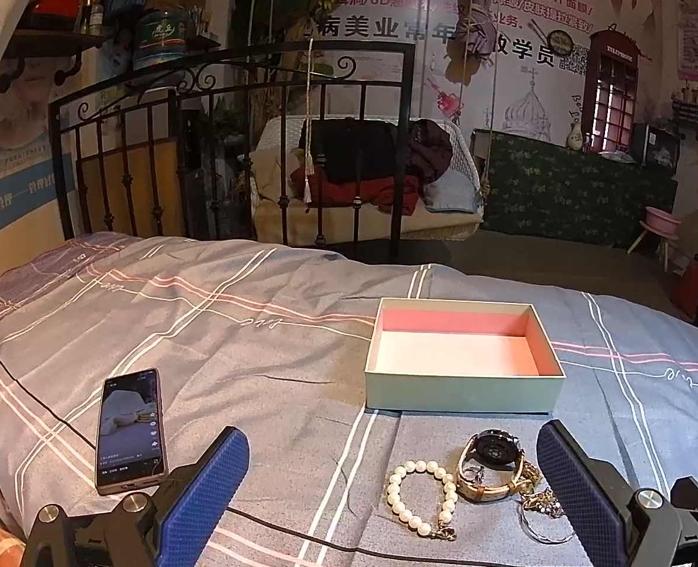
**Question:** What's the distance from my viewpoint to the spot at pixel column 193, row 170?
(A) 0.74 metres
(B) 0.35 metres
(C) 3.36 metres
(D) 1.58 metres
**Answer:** D

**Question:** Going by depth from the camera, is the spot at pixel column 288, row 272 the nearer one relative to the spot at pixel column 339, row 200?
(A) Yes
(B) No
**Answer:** A

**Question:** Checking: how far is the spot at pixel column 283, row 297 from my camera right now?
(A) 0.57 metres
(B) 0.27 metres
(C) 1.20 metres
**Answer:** A

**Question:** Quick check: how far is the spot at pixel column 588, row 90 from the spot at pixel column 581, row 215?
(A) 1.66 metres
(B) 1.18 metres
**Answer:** B

